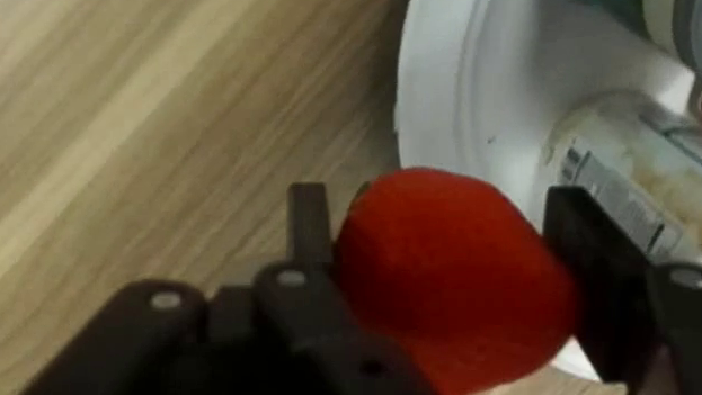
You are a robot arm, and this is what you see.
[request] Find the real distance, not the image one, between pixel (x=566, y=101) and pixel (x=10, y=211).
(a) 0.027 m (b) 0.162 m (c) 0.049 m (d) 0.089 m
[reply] b
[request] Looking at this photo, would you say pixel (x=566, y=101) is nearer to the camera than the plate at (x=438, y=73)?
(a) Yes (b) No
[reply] b
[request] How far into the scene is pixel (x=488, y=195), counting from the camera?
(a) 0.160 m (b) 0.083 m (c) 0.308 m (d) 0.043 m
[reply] a
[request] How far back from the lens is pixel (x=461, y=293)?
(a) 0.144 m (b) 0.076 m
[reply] a
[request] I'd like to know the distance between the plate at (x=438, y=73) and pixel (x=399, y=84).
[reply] 0.011 m
